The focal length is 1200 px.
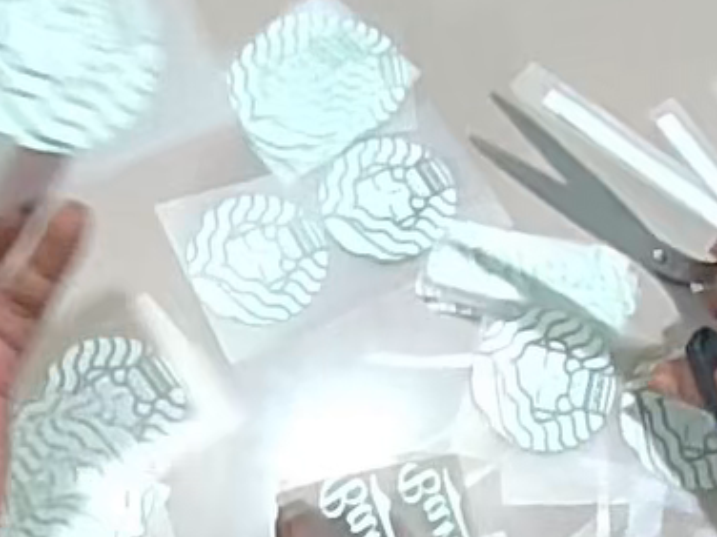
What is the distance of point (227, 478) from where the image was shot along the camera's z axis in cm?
55.4

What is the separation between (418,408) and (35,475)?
0.594 ft

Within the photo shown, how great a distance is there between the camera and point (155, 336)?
1.876 feet

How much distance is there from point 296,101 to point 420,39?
0.258 feet

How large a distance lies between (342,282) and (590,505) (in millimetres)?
159

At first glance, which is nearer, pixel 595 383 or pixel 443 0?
pixel 595 383

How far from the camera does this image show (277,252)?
0.594 metres

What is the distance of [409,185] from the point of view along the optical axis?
24.01 inches

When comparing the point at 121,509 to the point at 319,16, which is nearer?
the point at 121,509

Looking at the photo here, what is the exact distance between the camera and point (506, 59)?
2.117ft

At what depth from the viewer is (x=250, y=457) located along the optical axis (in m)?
0.558

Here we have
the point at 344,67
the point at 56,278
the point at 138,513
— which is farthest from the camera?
the point at 344,67

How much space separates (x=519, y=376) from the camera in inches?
22.60

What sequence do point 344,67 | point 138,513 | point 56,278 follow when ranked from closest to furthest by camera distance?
point 56,278 → point 138,513 → point 344,67

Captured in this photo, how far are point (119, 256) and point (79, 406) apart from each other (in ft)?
0.252

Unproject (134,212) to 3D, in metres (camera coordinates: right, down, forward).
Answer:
(-0.111, -0.028, 0.592)

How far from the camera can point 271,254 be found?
1.946 ft

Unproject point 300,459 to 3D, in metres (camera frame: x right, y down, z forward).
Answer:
(-0.027, 0.090, 0.559)

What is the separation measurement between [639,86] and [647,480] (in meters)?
0.213

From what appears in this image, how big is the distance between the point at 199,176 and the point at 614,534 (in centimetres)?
26.6

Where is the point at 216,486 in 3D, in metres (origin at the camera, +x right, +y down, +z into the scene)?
(-0.066, 0.101, 0.552)

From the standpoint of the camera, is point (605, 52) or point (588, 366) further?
point (605, 52)

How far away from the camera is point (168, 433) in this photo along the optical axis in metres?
0.558
